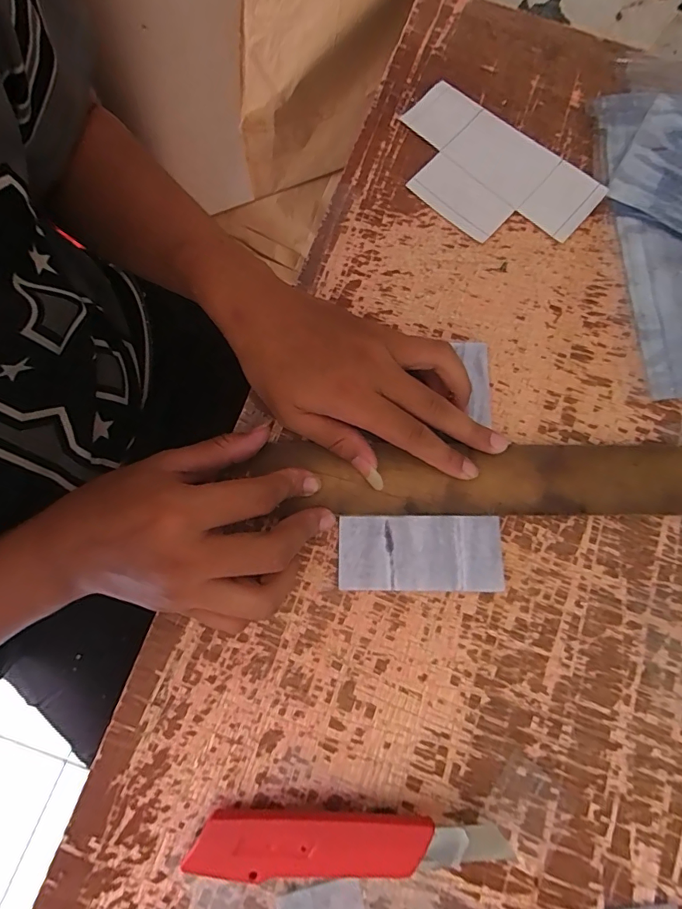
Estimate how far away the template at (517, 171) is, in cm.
37.2
